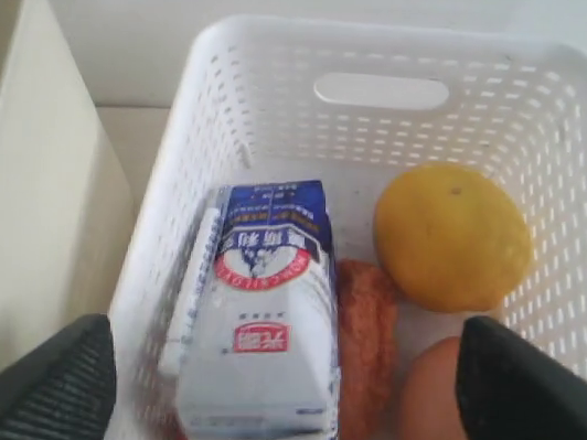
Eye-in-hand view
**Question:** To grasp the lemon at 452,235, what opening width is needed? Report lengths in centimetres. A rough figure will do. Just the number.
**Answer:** 5

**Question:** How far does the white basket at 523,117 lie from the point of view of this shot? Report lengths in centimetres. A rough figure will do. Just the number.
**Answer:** 22

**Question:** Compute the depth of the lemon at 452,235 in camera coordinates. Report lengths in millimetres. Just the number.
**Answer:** 200

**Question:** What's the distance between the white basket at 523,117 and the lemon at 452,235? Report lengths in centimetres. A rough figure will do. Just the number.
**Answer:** 6

